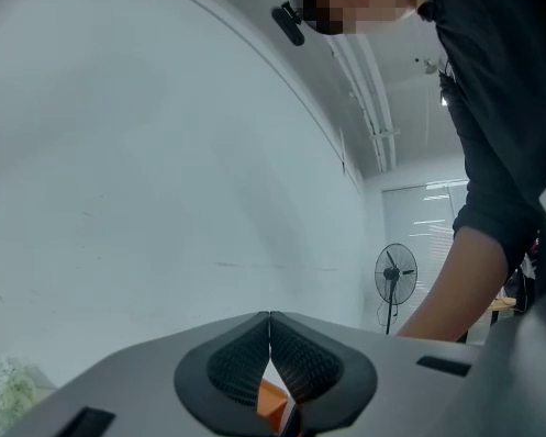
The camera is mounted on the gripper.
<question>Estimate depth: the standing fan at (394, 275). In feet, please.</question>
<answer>Approximately 5.5 feet</answer>
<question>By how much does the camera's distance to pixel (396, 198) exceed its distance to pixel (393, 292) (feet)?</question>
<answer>Approximately 2.0 feet</answer>
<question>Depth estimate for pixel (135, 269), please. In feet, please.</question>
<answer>Approximately 0.9 feet</answer>
